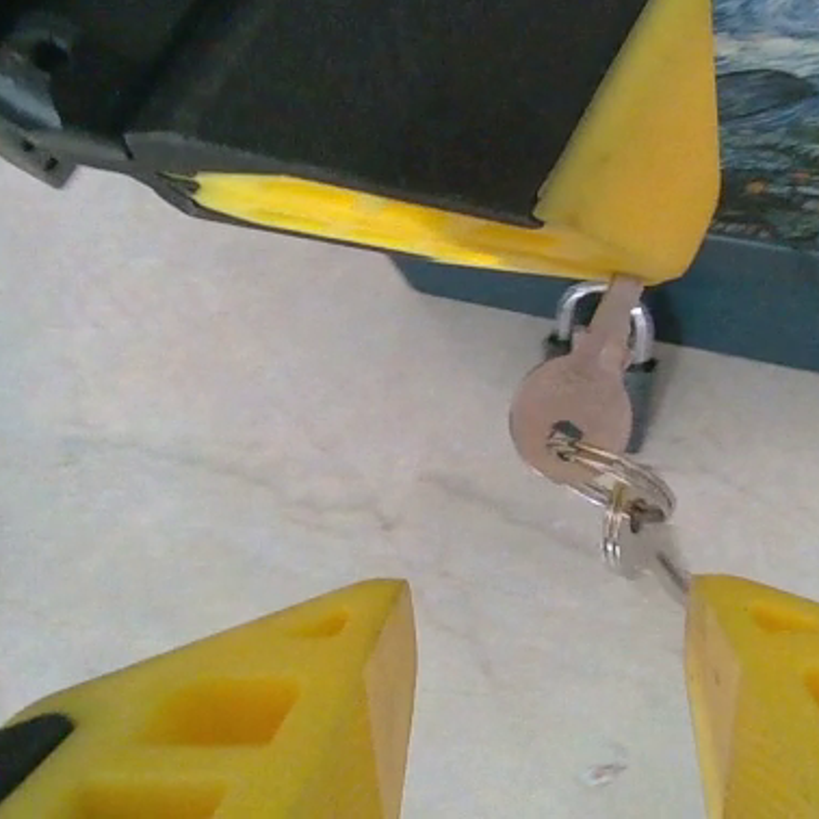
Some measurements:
Question: Which half of the picture (left or right) would you mask so that the key at (560, 408) stays visible?
Options: left | right
Answer: left

Question: Going by the picture, should the key at (560, 408) be shifted left or right to make it more off-centre?
Options: left | right
Answer: right

